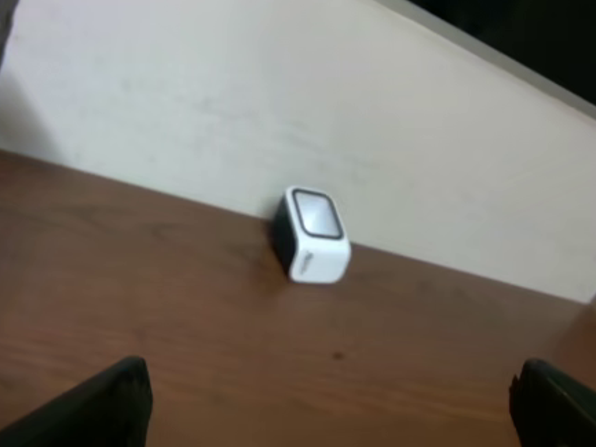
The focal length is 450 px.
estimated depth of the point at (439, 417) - 503 millimeters
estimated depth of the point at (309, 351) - 511 millimeters
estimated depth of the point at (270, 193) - 708 millimeters
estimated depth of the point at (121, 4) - 540 millimeters
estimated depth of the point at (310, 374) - 481 millimeters
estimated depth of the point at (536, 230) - 854 millimeters
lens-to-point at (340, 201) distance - 739 millimeters
